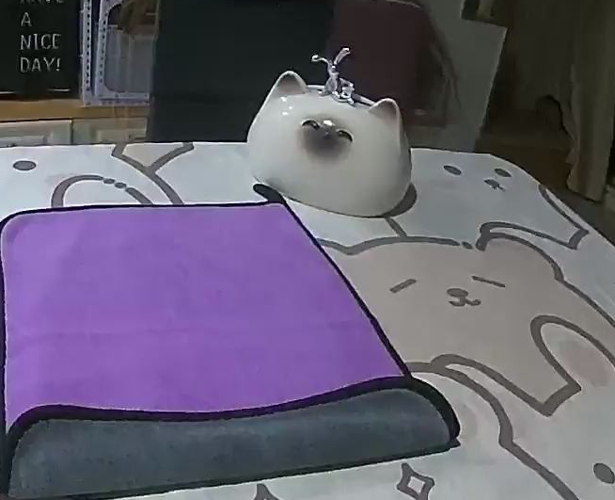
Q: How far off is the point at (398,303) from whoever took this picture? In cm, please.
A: 60.3 cm
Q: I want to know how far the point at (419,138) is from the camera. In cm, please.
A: 273.8 cm
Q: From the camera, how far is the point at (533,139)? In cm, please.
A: 299.4 cm
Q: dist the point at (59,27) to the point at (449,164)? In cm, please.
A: 160.8 cm
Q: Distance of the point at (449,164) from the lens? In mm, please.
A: 913 mm
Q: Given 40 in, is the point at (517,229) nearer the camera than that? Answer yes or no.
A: yes
